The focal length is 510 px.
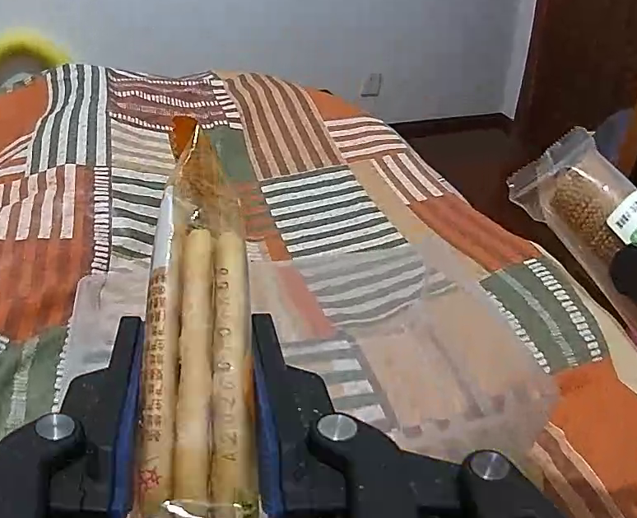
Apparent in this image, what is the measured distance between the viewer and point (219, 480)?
0.084m

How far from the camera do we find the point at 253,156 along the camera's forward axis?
668 mm

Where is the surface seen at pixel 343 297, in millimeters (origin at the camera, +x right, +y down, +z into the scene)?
(23, 35, 457)

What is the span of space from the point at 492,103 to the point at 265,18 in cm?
129.5

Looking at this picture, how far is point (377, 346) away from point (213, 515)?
0.309 metres

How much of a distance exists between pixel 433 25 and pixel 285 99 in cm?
139.8

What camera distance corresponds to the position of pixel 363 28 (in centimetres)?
171.8

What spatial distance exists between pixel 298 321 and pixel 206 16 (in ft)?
4.337

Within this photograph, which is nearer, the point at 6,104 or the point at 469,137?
the point at 6,104

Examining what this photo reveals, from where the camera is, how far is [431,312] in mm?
420

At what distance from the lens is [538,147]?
2185 mm

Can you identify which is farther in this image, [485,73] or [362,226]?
[485,73]

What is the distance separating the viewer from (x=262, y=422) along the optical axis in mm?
86

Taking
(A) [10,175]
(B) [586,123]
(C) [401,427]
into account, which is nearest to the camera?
(C) [401,427]

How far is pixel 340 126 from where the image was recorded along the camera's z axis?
2.391ft

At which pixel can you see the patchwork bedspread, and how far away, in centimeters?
[33,247], 44.2 centimeters

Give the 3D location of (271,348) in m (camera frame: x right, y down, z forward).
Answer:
(-0.009, 0.019, 0.104)

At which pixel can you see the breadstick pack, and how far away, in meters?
(196, 329), 0.097 meters

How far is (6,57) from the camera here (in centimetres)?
115.9
